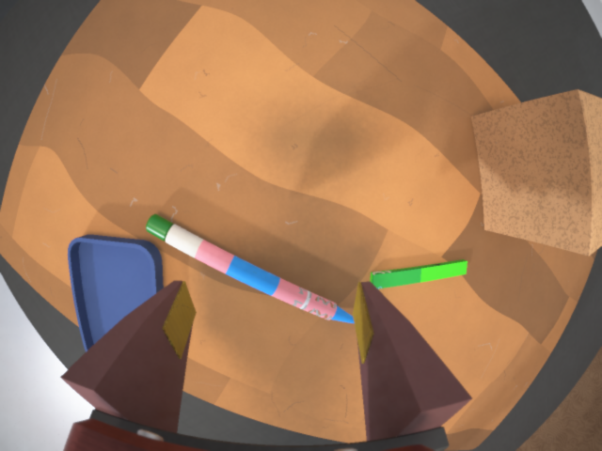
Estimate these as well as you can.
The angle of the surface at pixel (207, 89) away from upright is 90°.
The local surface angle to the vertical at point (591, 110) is 90°.
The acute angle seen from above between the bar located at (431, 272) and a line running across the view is 2°.
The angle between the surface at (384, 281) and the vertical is 90°.
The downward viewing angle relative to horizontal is 79°.
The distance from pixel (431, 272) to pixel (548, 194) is 0.075 m.
